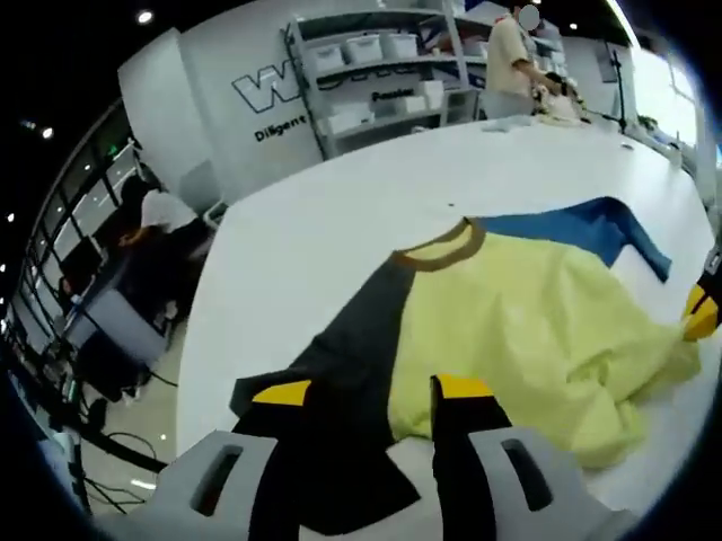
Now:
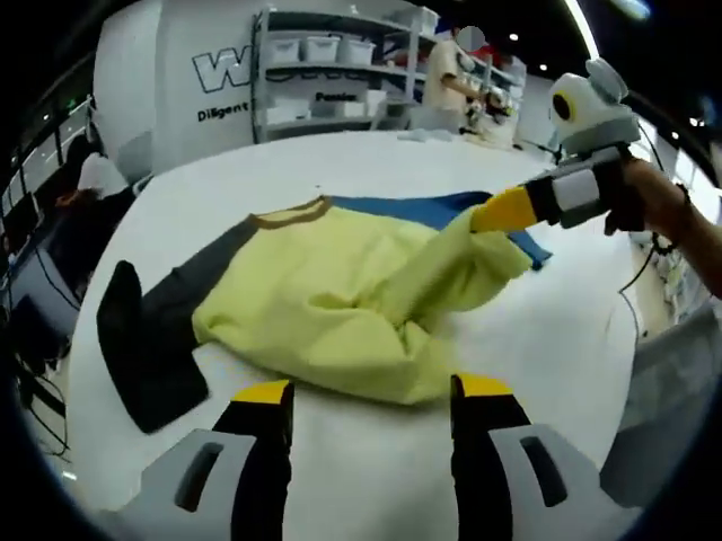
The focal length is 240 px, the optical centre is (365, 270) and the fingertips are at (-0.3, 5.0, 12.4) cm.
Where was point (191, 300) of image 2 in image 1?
[373, 385]
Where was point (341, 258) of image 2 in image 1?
[531, 306]
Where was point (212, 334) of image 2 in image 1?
[417, 431]
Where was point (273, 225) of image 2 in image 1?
[431, 266]
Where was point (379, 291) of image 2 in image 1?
[598, 353]
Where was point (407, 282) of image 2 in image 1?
[623, 340]
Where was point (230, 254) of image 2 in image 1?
[396, 311]
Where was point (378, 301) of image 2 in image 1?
[598, 367]
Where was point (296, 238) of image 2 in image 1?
[467, 281]
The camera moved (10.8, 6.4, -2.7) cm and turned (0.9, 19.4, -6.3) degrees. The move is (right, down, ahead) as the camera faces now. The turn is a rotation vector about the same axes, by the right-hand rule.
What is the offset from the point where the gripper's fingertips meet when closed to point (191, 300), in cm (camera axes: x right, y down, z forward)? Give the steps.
In image 1: (373, 385)
Lens distortion: significant, but it mostly cancels in the depth
Without the rotation = (373, 385) rotated by (-0.9, -19.4, 6.3) degrees = (275, 392)
Disparity in y = 392 - 300 = 92 px
Pixels from centre = 392 - 270 = 122 px
Depth = (focal length * move down - pixels from centre * move ahead) / disparity = (240 * 6.4 - 122 * (-2.7)) / 92 = (1536 - (-329.4)) / 92 = 1865.4 / 92 = 20.3 cm
Right of the camera ~ -18.4 cm
Down from the camera ~ 3.2 cm
From the fingertips = (right, down, depth) - fingertips = (-18.4, 3.2, 20.3) - (-0.3, 5.0, 12.4) = (-18.1, -1.8, 7.9) cm
Between the fingers? no
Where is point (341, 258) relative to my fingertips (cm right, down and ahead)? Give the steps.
In image 1: (531, 306)
Lens distortion: too large to triangulate
Estimated depth ~ 26.0 cm
Right of the camera = (x - centre x) * depth / focal length = (341 - 365) * 26.0 / 240 = -2.6 cm
Down from the camera = (y - centre y) * depth / focal length = (258 - 270) * 26.0 / 240 = -1.3 cm
From the fingertips = (right, down, depth) - fingertips = (-2.6, -1.3, 26.0) - (-0.3, 5.0, 12.4) = (-2.3, -6.3, 13.6) cm
Between the fingers? no
